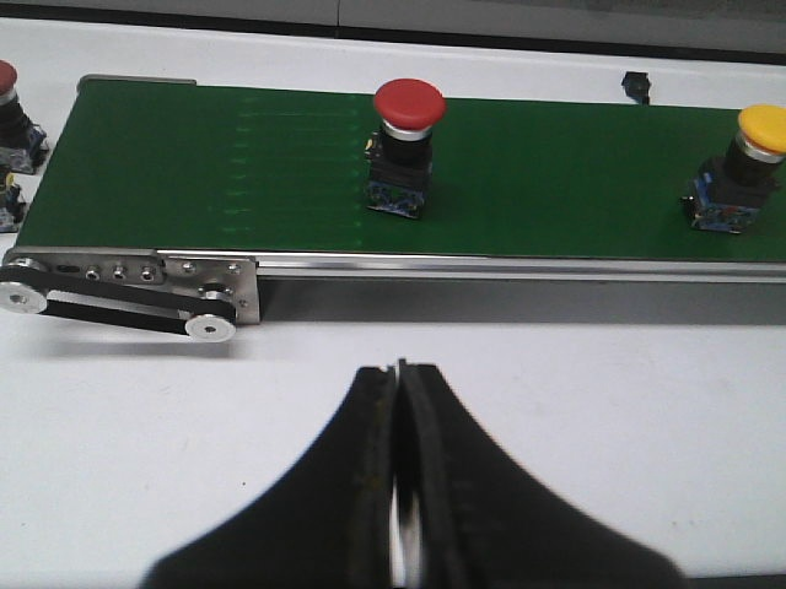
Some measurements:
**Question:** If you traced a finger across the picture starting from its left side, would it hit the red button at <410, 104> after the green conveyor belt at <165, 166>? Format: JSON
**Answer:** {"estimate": "yes"}

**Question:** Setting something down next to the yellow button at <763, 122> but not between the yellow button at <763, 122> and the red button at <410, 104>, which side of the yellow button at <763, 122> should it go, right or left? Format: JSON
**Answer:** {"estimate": "right"}

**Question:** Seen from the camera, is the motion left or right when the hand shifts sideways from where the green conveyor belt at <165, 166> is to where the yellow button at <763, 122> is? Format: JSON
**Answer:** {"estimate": "right"}

